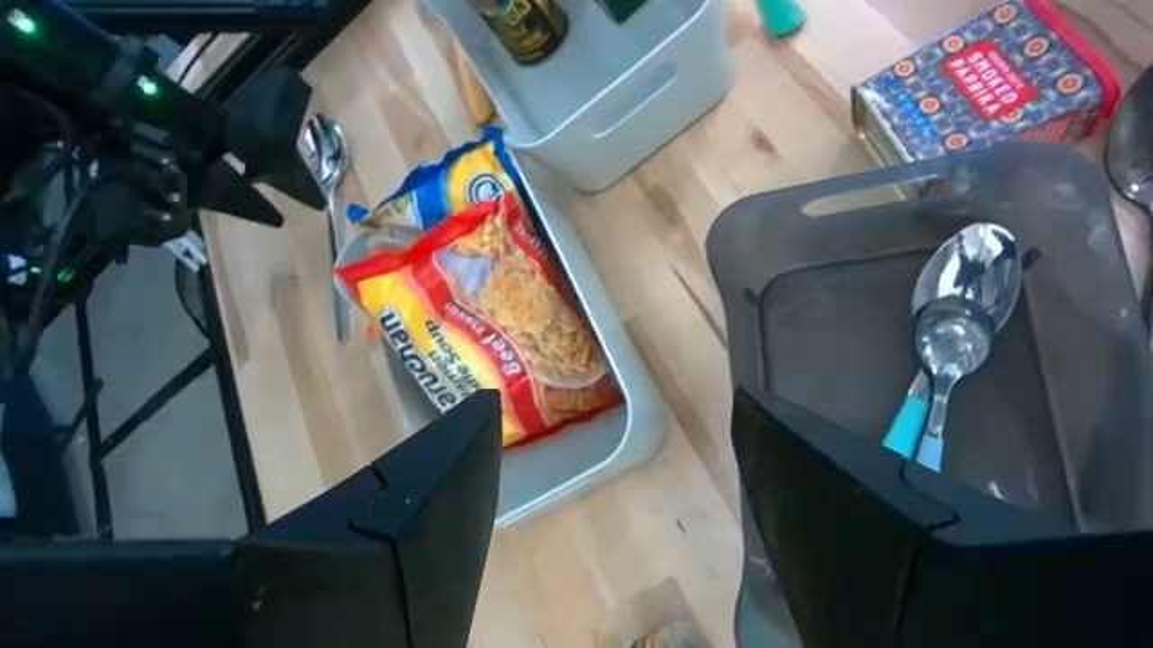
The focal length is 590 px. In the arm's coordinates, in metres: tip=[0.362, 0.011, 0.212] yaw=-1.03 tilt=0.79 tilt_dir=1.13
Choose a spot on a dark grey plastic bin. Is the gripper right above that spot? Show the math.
Dark grey plastic bin: pixel (1063, 234)
Going straight down, the gripper lands at: (810, 463)
Offset right in the picture ≈ 0.119 m
Offset up in the picture ≈ 0.099 m
Picture right, in the arm's axes = (cos(yaw), sin(yaw)) = (cos(-1.03), sin(-1.03)) = (0.515, -0.857)
Picture up, in the arm's axes = (-sin(yaw), cos(yaw)) = (0.857, 0.515)
Move = offset right * picture right + offset up * picture up = 0.119 * (0.515, -0.857) + 0.099 * (0.857, 0.515) = (0.146, -0.051) m
New position = tip + move = (0.362, 0.011) + (0.146, -0.051) = (0.508, -0.040) m
Length of the move = sqrt(0.146^2 + (-0.051)^2) = 0.155 m
Lined up (within 0.02 m)? 0.155 >= 0.02, so no
